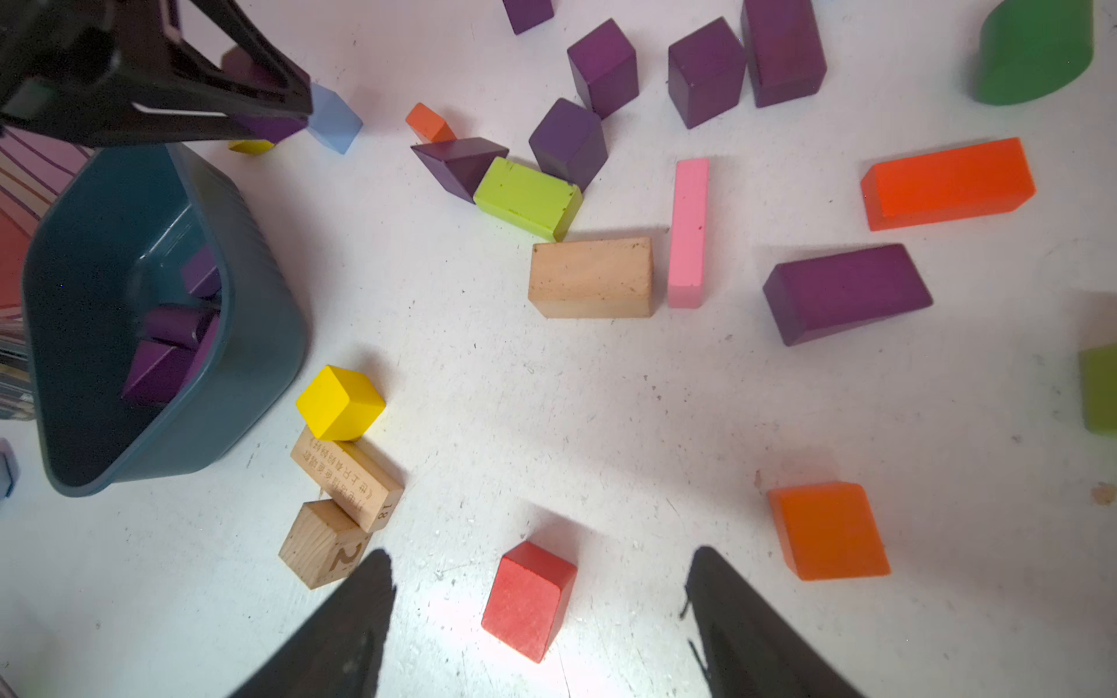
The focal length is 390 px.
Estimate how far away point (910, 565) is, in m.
0.155
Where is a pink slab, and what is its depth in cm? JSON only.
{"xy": [692, 173], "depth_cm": 18.9}
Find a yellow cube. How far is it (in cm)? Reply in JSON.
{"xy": [339, 405], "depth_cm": 22.4}
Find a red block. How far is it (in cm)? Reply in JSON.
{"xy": [529, 597], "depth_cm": 17.0}
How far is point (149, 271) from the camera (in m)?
0.355
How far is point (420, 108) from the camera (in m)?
0.256
